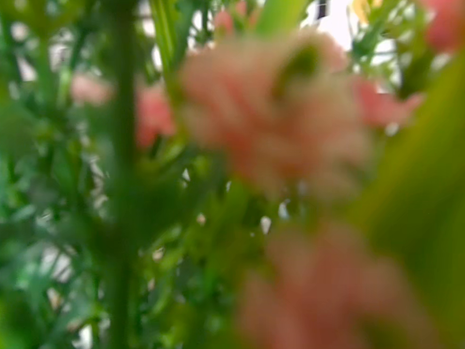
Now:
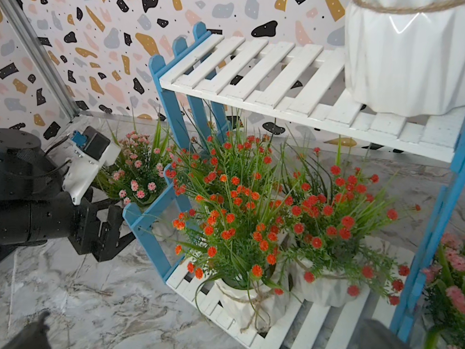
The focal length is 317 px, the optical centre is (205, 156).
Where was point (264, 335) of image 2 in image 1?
out of view
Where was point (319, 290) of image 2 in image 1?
out of view
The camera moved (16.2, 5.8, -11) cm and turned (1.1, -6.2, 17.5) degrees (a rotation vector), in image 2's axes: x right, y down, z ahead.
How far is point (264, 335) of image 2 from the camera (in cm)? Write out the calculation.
Match in image 1: out of view, so can't triangulate
Estimated depth: about 38.8 cm
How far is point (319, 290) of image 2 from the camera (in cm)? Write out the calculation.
Match in image 1: out of view, so can't triangulate
Estimated depth: about 36.6 cm
